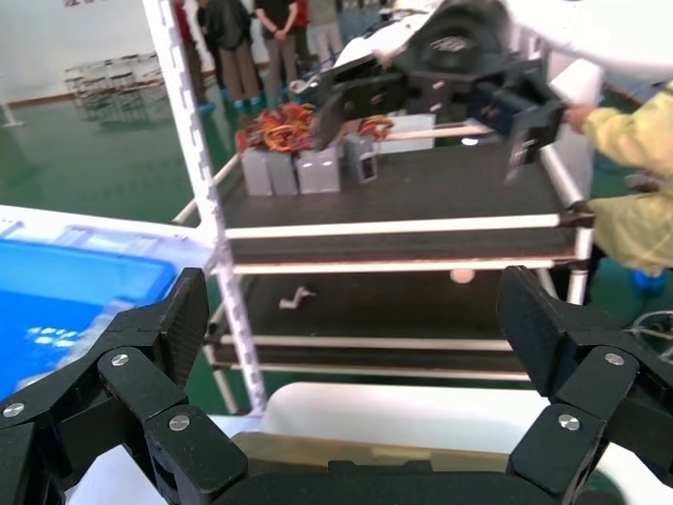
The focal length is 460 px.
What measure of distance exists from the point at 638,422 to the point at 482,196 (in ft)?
4.181

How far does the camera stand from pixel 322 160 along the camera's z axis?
4.830 feet

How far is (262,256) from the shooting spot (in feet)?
4.065

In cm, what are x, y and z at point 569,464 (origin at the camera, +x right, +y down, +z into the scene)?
(3.8, 3.5, 7.5)

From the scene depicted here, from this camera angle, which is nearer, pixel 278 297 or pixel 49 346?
pixel 49 346

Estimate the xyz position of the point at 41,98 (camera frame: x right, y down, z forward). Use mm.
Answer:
(-3613, -1888, 5487)

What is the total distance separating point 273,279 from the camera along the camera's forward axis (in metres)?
1.741

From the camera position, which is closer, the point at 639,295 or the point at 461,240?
the point at 461,240

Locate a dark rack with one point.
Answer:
[384,215]

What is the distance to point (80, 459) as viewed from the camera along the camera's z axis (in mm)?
98

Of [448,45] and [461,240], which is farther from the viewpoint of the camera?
[461,240]

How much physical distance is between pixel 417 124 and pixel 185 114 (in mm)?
1299

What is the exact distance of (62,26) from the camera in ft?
16.833

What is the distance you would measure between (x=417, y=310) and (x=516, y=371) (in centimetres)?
35.5

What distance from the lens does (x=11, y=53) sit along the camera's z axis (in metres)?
5.207

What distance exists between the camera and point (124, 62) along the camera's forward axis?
17.583 ft

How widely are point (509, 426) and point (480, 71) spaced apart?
58.2 cm

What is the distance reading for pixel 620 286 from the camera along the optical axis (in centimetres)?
219.4
